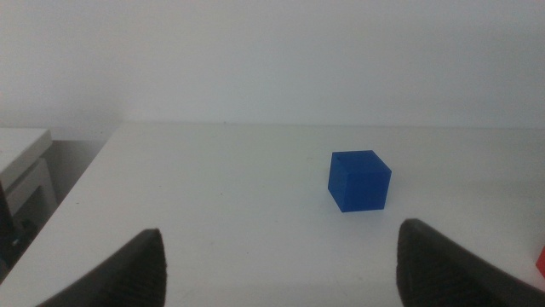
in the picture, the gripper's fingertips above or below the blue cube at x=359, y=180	below
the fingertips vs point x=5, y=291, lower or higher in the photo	higher
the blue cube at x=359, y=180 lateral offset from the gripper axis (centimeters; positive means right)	+9.2
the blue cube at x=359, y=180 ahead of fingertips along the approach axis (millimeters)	283
